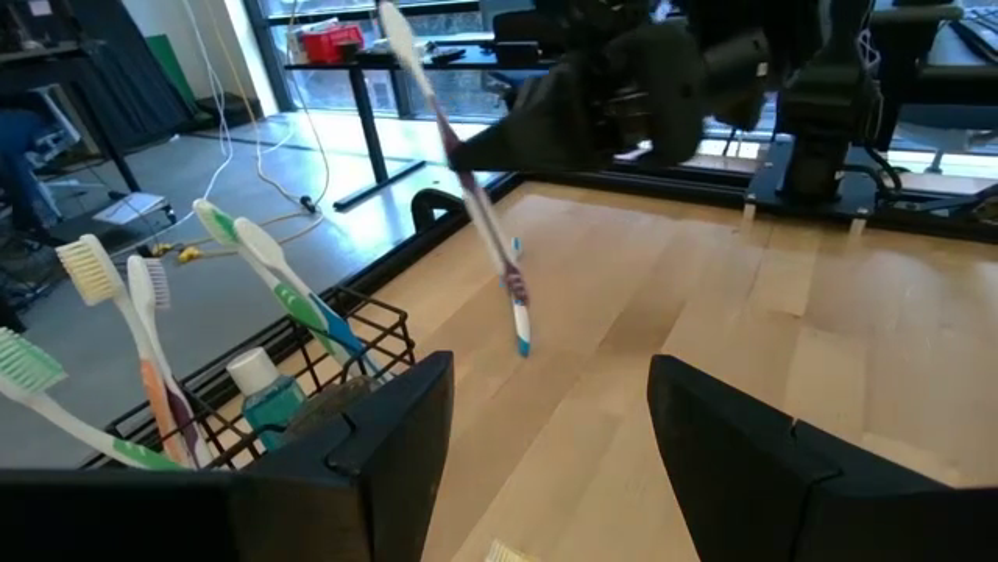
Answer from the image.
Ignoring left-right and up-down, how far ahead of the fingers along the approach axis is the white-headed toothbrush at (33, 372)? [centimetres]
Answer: 8cm
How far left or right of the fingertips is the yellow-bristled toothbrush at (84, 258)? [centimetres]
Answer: 20cm to the left
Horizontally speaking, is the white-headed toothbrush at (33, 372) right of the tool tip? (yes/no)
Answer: no
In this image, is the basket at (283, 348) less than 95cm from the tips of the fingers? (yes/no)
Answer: yes
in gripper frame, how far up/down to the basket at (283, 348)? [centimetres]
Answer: 15cm down
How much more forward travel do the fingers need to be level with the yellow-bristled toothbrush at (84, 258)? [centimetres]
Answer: 12cm
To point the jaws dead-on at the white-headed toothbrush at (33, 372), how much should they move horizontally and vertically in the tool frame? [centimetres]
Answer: 20cm to the left, 4cm down
